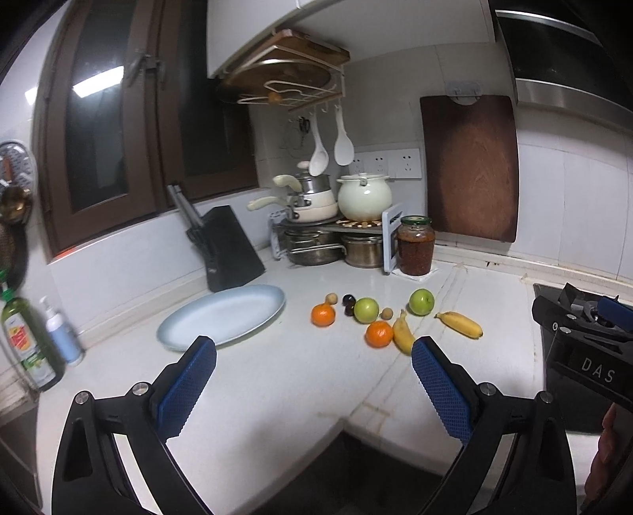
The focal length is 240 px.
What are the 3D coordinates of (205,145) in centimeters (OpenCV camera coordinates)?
(-35.7, -40.9, 67.6)

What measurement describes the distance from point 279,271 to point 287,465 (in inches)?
23.03

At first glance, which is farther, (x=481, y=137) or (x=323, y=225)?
(x=323, y=225)

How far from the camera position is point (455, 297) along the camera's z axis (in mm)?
477

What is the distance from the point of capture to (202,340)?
0.099m

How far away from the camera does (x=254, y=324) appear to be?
48.1 cm

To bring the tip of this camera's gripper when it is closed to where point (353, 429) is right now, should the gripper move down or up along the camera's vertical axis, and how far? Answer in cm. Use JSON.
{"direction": "down", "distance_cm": 16.7}

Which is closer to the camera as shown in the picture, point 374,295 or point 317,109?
point 374,295

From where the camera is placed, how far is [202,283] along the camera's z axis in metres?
0.680

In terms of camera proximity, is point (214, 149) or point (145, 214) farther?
point (214, 149)

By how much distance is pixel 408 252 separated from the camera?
58.1 centimetres

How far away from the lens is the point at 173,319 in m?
0.506

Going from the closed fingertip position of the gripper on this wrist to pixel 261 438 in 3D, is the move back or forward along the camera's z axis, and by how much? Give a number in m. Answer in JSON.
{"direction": "forward", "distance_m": 0.116}

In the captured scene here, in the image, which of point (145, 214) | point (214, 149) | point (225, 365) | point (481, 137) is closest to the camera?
point (225, 365)

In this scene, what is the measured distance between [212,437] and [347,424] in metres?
0.179

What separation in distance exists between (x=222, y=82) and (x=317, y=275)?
598 millimetres

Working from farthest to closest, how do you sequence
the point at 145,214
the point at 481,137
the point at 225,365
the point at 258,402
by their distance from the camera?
the point at 145,214, the point at 481,137, the point at 225,365, the point at 258,402

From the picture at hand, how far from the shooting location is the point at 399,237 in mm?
588

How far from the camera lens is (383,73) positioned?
543 millimetres

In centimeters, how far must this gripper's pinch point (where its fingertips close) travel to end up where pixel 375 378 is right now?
24.4

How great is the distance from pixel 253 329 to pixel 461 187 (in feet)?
2.005

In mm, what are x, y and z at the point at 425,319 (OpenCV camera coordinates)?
(218, 96, 429)

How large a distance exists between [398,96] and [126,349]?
990 mm

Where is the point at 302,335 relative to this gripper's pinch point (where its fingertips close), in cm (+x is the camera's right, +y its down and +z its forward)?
(-2.0, 8.8, 31.1)

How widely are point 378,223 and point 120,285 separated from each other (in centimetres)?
72.1

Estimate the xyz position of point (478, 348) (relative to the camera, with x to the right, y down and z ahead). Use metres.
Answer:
(0.275, 0.132, 0.322)

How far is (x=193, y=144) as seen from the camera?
2.106ft
